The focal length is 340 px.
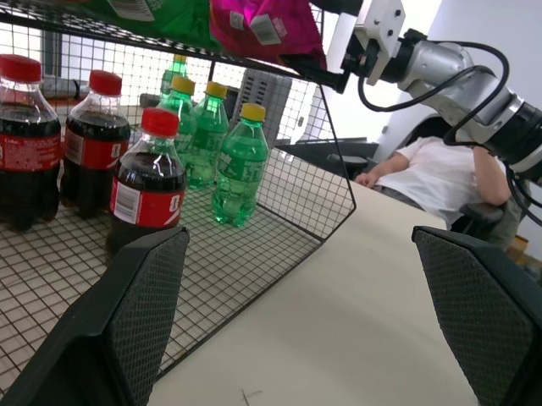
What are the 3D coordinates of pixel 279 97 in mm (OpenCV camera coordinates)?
(17, -228, 712)

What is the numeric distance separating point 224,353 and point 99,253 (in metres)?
0.164

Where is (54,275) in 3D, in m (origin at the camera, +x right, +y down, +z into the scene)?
(-0.191, 0.063, 0.291)

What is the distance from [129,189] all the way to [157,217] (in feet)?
0.106

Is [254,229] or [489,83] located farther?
[254,229]

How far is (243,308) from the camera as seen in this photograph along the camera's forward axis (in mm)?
319

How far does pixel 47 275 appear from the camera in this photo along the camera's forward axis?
0.289 meters

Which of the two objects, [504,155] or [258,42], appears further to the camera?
[504,155]

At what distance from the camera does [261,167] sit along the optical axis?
423 millimetres

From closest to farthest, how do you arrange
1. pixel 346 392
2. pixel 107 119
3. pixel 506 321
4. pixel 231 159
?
1. pixel 506 321
2. pixel 346 392
3. pixel 107 119
4. pixel 231 159

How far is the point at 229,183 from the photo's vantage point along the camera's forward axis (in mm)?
421

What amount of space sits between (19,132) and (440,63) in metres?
0.403

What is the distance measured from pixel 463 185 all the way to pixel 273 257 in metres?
1.110

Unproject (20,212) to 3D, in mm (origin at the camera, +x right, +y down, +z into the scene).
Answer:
(-234, 8, 309)

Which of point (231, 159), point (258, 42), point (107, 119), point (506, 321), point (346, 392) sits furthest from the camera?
point (231, 159)

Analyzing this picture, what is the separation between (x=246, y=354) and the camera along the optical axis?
27.5 centimetres

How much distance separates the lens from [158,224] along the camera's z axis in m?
0.286

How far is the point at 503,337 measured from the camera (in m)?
0.064

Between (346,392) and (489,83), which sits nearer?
(346,392)

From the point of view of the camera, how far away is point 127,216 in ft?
0.914

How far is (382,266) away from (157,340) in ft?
1.460

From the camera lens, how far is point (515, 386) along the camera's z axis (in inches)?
2.47

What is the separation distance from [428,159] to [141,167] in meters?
1.336
